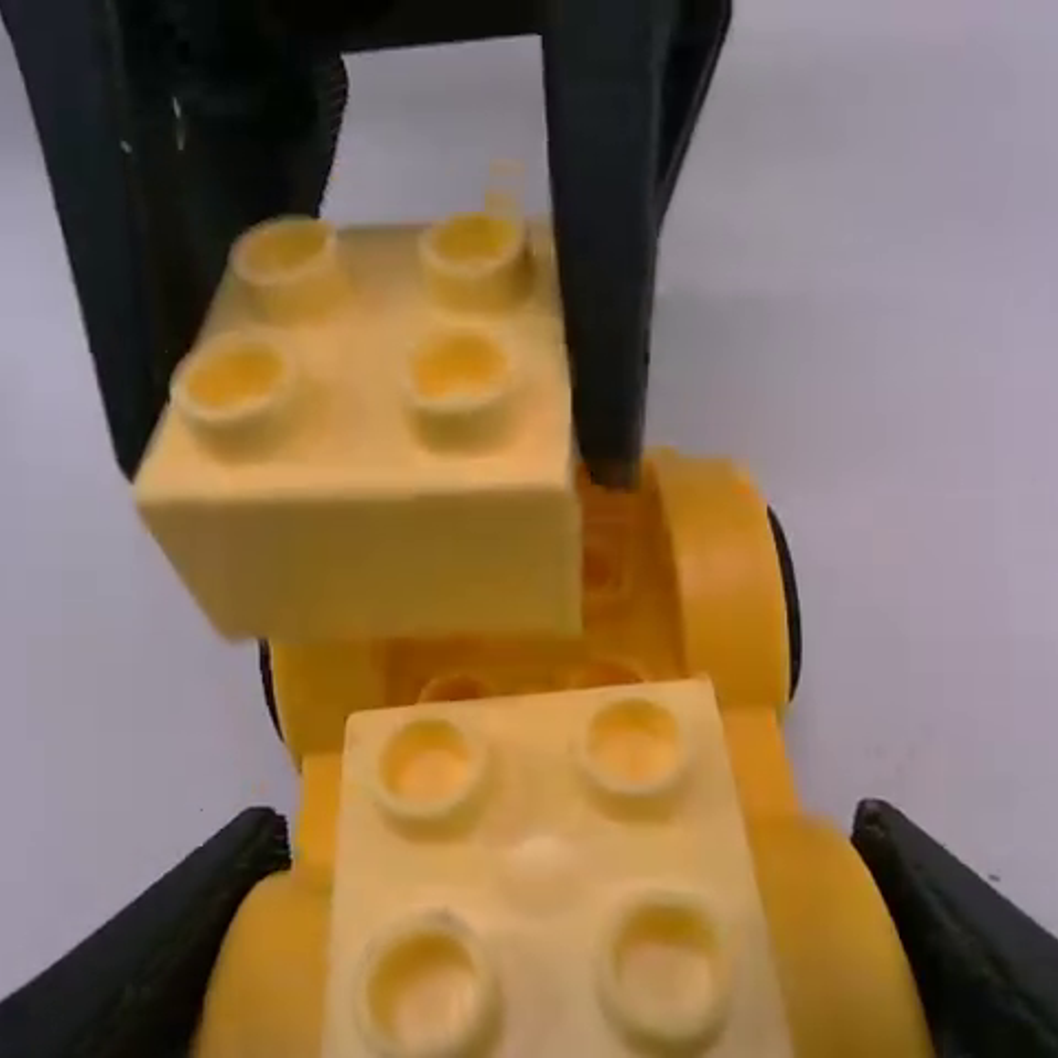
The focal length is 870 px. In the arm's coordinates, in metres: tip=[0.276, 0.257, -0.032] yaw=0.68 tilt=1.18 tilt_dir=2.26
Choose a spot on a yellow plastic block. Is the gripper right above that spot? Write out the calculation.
Yellow plastic block: at (547, 882)
Where the gripper would land: (564, 856)
Offset right in the image ≈ -0.001 m
Offset up in the image ≈ -0.014 m
Image right, in the arm's axes = (cos(yaw), sin(yaw)) = (cos(0.68), sin(0.68)) = (0.778, 0.629)
Image up, in the arm's axes = (-sin(yaw), cos(yaw)) = (-0.629, 0.778)
Move = offset right × image right + offset up × image up = -0.001 × (0.778, 0.629) + (-0.014) × (-0.629, 0.778) = (0.008, -0.012) m
New position = tip + move = (0.276, 0.257) + (0.008, -0.012) = (0.284, 0.245) m
Length of the move = √(0.008² + (-0.012)²) = 0.014 m
Lined up (within 0.02 m)? 0.014 < 0.02, so yes
